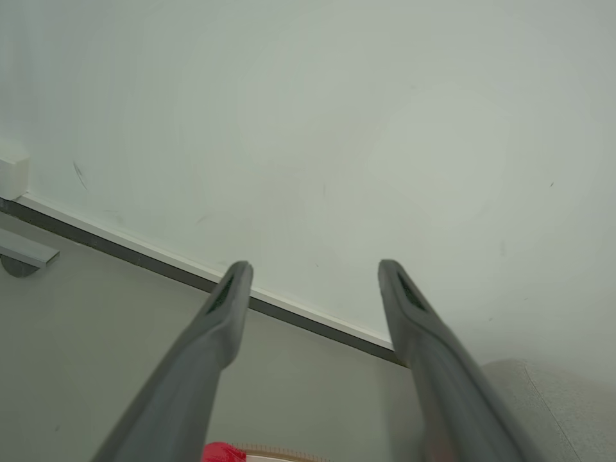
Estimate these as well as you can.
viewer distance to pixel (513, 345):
0.85 metres
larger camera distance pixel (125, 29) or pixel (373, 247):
pixel (373, 247)
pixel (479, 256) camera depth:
0.71 metres
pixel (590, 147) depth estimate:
0.59 metres
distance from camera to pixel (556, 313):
0.79 metres
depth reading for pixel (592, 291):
0.75 metres
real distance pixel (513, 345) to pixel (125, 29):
1.15 metres
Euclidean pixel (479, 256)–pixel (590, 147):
0.30 metres
